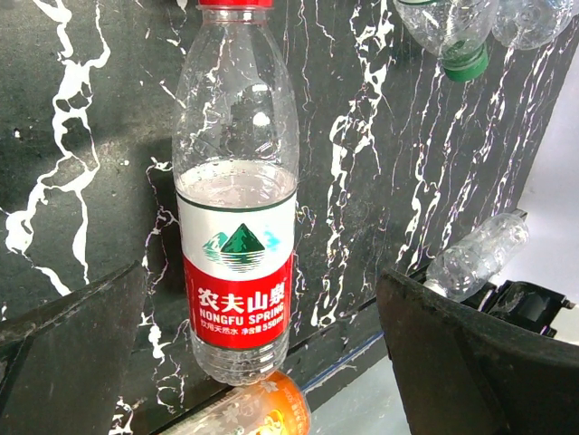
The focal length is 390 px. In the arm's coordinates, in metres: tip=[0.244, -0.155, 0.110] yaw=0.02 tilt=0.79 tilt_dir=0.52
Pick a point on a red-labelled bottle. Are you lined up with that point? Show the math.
Red-labelled bottle: pixel (234, 227)
Going straight down, the gripper lands at: (178, 214)
Gap right in the picture ≈ 0.016 m
Gap up in the picture ≈ -0.003 m
Picture right, in the arm's axes = (cos(yaw), sin(yaw)) = (cos(0.02), sin(0.02)) = (1.000, 0.020)
Picture up, in the arm's axes = (-sin(yaw), cos(yaw)) = (-0.020, 1.000)
Move = gap right · picture right + gap up · picture up = 0.016 · (1.000, 0.020) + (-0.003) · (-0.020, 1.000) = (0.016, -0.003) m
New position = tip + move = (0.244, -0.155) + (0.016, -0.003) = (0.260, -0.158) m
Length of the move = √(0.016² + (-0.003)²) = 0.016 m
Lined up (within 0.02 m)? 0.016 < 0.02, so yes
